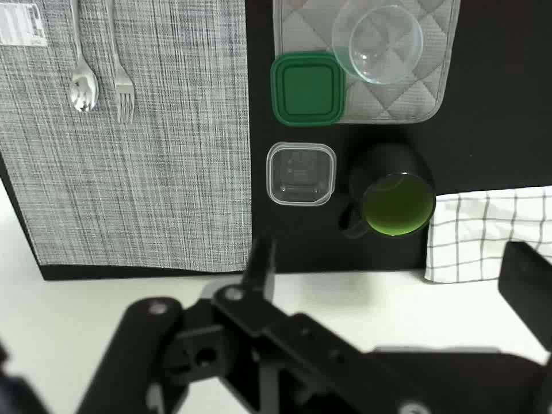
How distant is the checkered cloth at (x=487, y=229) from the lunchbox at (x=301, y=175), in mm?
287 millimeters
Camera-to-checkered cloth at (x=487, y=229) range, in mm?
599 millimeters
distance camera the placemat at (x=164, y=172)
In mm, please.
597 millimeters
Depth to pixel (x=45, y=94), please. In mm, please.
551 millimeters
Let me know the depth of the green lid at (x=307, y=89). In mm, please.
512 millimeters
